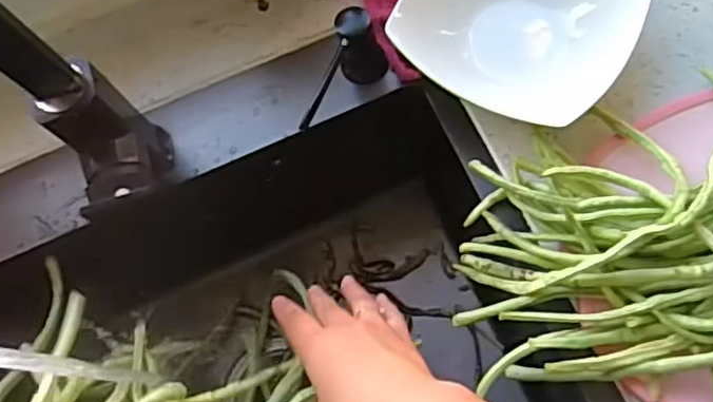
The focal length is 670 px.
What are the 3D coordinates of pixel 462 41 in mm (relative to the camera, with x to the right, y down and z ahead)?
(79, -119, 486)

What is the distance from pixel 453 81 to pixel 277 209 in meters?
0.273

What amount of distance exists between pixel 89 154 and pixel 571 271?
1.067 ft

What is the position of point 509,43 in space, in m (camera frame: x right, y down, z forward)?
(0.113, -0.116, 0.480)

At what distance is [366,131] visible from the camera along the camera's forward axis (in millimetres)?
686

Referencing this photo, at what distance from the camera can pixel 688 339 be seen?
409 millimetres

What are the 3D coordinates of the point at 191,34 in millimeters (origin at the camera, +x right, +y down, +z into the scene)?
(-140, -143, 574)

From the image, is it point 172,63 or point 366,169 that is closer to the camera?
point 172,63

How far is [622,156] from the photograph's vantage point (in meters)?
0.466

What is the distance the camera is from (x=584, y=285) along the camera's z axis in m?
0.427

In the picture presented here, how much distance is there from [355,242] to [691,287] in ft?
1.138

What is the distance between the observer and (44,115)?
432mm

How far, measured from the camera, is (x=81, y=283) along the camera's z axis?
60.8cm

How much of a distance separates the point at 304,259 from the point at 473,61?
0.967 ft

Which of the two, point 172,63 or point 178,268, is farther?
point 178,268

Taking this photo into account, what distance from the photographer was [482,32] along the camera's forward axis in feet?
1.602

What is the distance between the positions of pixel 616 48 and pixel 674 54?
79 mm

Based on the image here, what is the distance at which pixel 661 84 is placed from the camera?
0.494 m

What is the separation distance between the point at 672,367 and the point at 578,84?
192mm

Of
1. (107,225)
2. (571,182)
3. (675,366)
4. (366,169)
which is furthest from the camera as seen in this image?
(366,169)

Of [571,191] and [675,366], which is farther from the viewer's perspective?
[571,191]

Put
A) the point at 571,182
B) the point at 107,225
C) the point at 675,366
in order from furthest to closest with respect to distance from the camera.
the point at 107,225 → the point at 571,182 → the point at 675,366

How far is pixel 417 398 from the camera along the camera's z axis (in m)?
0.365
